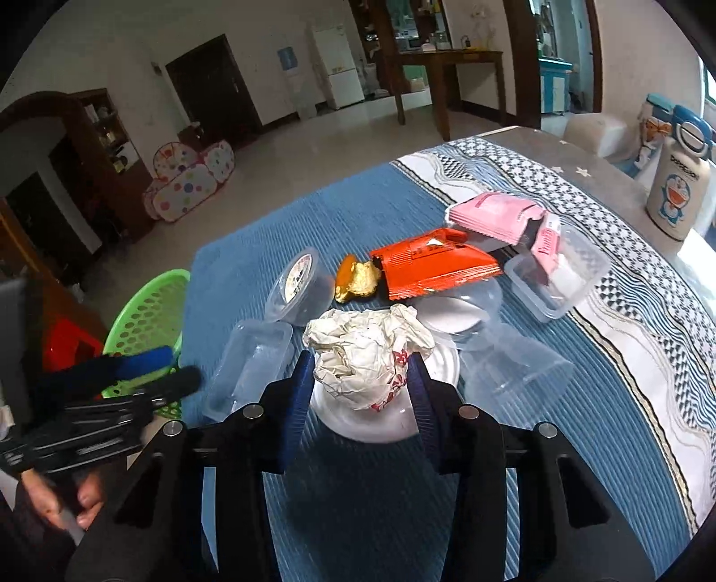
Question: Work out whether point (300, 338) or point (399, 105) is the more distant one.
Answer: Point (399, 105)

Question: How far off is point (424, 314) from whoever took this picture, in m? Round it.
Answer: ~0.17 m

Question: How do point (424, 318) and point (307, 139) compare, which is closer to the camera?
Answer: Point (424, 318)

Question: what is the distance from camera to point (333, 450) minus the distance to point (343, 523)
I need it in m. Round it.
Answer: ~0.03 m

